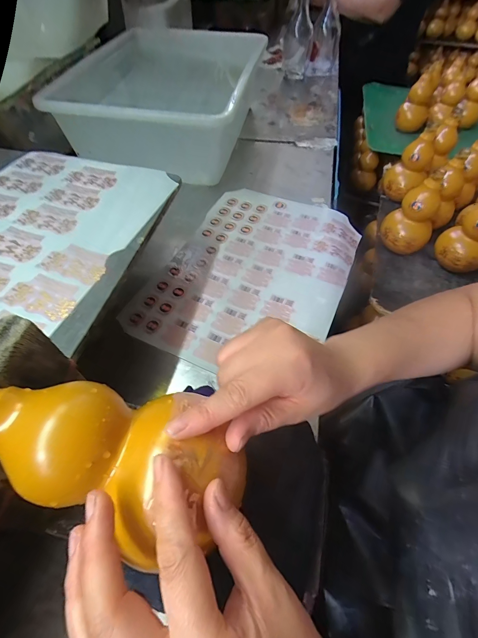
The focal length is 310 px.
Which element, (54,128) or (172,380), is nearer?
(172,380)

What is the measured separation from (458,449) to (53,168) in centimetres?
57.2

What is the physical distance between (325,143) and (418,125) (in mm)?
586

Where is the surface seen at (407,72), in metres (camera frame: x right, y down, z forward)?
(0.923, -1.348, 1.721)

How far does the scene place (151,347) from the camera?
425 mm

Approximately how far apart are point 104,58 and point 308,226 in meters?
0.73

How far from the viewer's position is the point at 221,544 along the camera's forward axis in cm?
15.2

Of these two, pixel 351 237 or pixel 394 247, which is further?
pixel 394 247

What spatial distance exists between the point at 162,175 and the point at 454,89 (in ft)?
3.33

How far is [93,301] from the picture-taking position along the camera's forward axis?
31.3cm

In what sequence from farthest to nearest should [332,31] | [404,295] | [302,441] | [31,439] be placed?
[332,31] > [404,295] > [302,441] > [31,439]

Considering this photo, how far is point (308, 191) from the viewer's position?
626 mm

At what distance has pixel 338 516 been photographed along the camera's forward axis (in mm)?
317

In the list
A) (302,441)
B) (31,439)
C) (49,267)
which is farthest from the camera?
(49,267)

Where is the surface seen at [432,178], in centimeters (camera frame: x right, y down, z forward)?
(35.2, -25.6, 57.2)

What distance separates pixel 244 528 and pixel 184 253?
1.449 ft

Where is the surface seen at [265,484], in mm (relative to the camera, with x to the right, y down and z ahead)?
(20, 125, 235)

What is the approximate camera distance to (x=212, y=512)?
0.502 ft

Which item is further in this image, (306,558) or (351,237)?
(351,237)

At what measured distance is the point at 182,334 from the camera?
0.44 metres

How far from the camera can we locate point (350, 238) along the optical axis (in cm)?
55.8

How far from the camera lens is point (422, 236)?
2.108 ft

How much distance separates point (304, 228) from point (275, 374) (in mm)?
435
